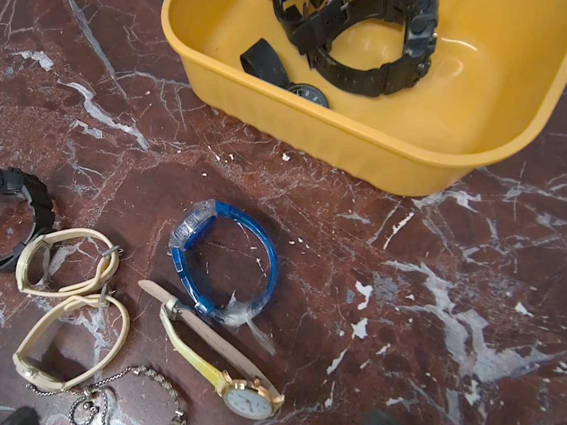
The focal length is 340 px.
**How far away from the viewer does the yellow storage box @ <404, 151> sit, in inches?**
Maybe 8 inches.

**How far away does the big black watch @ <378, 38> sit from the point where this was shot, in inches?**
The big black watch @ <378, 38> sits about 12 inches away.

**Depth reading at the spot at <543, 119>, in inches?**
About 9 inches from the camera.

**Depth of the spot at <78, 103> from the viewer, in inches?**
11 inches from the camera.

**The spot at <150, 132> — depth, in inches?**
Its depth is about 11 inches.

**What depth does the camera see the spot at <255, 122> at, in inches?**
About 11 inches from the camera.

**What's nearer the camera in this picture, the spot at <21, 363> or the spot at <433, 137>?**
Going with the spot at <21, 363>.

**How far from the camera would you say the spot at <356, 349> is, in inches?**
It's about 9 inches away.

